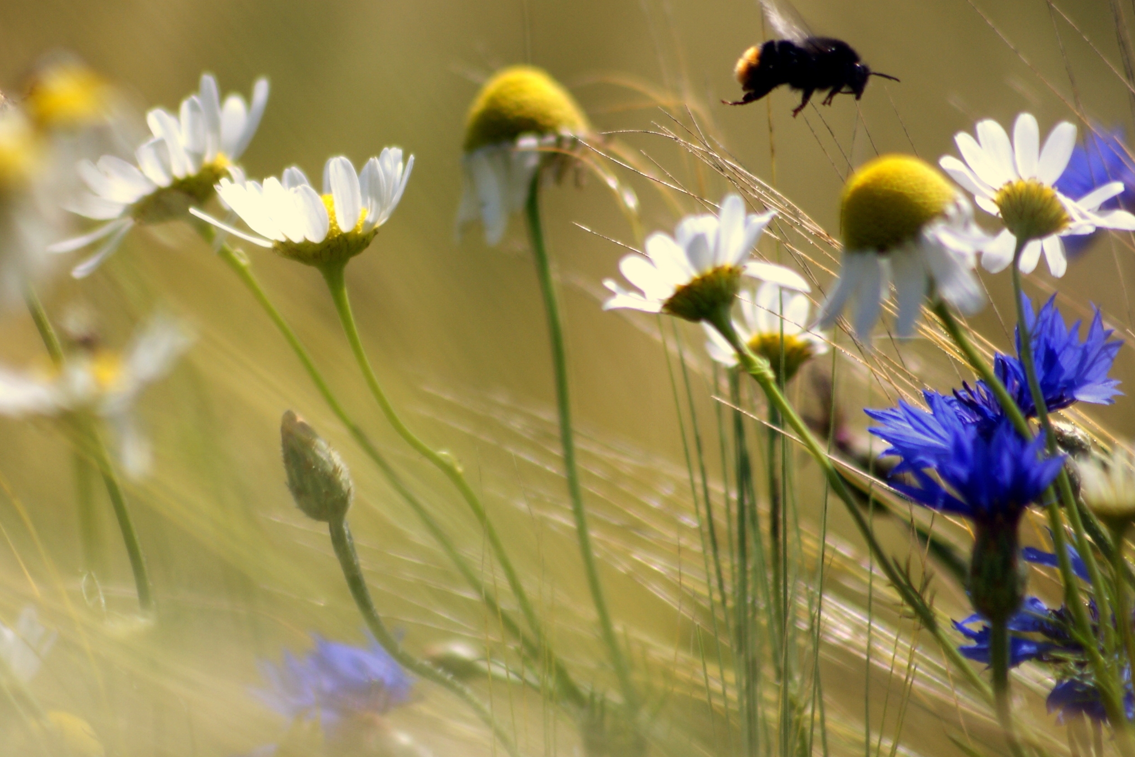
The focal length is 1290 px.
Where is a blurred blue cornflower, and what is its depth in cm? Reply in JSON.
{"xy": [1129, 168], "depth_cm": 14.2}
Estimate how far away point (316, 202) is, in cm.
11.3
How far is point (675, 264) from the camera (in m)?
0.105
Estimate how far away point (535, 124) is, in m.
0.130
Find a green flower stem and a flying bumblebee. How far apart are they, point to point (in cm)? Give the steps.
Green flower stem: pixel (569, 447), depth ≈ 11.0 cm
Flying bumblebee: pixel (799, 61), depth ≈ 15.1 cm
Offset across the image ≈ 5.1 cm
Depth offset = 15.1 - 11.0 = 4.1 cm
Straight-line distance = √(offset across the image² + depth offset²) = √(5.1² + 4.1²) = 6.5 cm
